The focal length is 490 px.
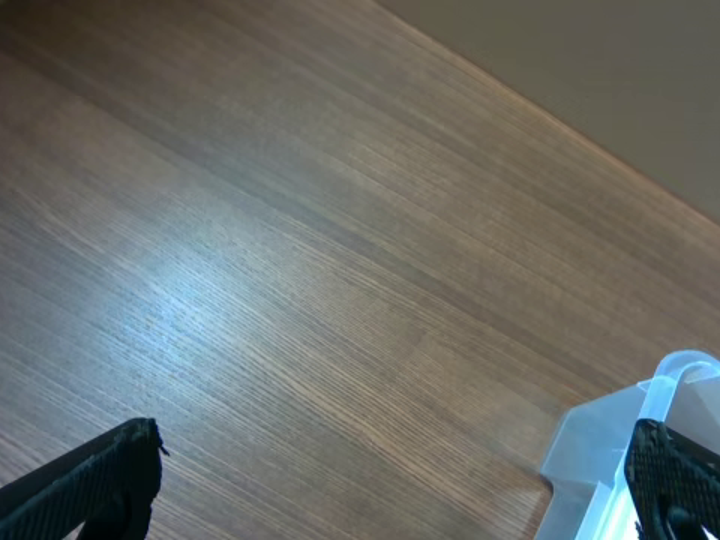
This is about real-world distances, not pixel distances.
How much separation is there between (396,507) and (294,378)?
0.119 meters

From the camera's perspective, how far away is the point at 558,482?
1.112 feet

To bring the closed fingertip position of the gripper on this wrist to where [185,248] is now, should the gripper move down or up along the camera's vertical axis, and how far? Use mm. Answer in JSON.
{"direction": "up", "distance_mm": 51}

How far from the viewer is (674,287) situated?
44.0cm

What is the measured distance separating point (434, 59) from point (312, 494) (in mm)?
422

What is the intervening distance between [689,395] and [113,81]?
1.681 feet

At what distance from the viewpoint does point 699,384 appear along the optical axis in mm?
279

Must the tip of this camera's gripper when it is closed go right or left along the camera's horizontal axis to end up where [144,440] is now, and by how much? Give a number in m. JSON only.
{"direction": "left", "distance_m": 0.046}

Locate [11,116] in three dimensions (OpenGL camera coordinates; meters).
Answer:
(-0.283, 0.125, -0.417)

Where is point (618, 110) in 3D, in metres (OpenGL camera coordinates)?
(0.247, 0.152, -0.444)

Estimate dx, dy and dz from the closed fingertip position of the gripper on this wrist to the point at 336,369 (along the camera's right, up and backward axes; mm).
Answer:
(-24, -42, -281)

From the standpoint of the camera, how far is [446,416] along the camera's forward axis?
1.224ft

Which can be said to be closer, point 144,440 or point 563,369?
point 144,440

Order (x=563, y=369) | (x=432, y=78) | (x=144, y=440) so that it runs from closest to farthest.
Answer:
(x=144, y=440) < (x=563, y=369) < (x=432, y=78)

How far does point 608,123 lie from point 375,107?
0.755ft

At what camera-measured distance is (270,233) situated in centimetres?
40.9

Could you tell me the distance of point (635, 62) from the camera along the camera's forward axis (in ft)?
1.310

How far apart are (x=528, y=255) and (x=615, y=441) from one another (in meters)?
0.196

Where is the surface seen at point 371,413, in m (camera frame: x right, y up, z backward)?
(0.009, -0.108, -0.368)

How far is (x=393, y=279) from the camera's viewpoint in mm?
408

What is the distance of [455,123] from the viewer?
0.474m

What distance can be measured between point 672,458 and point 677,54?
0.418m

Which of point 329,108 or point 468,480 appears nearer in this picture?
point 468,480

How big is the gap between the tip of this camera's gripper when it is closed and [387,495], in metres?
0.284

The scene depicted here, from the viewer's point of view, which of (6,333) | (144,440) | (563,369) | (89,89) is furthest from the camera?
(89,89)

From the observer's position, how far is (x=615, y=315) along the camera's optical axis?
1.385 ft
